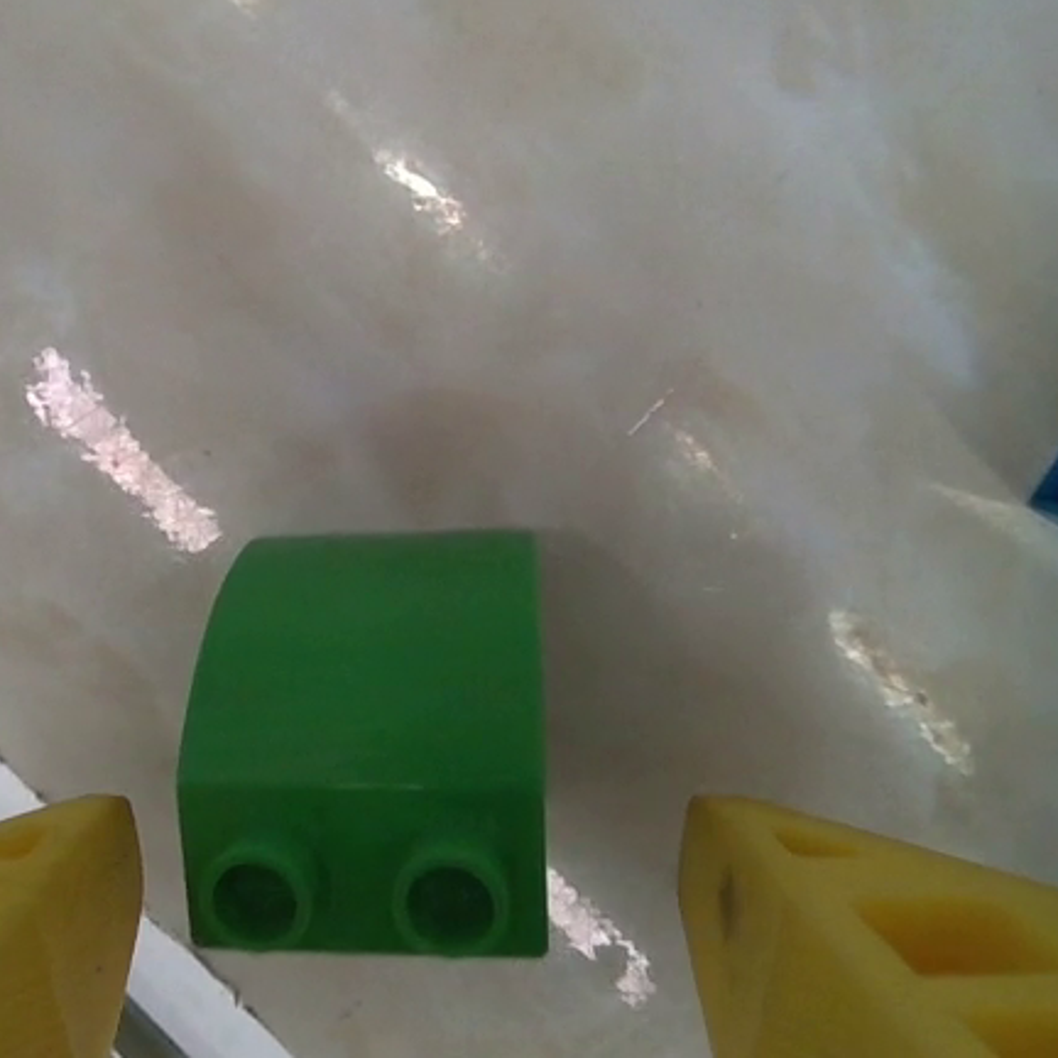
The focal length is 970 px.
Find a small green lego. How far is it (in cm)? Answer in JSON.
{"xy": [363, 740], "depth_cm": 8.2}
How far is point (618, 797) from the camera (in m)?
0.107
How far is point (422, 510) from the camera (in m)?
0.105
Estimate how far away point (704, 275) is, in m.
0.098
